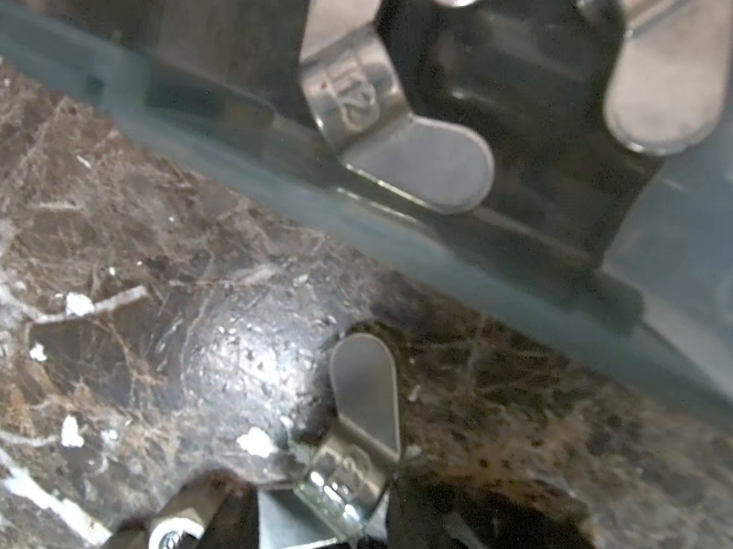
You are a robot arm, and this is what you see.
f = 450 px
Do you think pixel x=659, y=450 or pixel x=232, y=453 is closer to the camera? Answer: Pixel x=659, y=450
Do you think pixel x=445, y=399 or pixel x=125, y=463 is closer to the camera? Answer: Pixel x=445, y=399
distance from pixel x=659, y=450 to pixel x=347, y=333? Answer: Approximately 6.8 cm
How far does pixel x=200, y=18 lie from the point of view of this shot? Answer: Approximately 10.0 cm
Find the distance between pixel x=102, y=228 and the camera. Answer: Approximately 11.8 cm
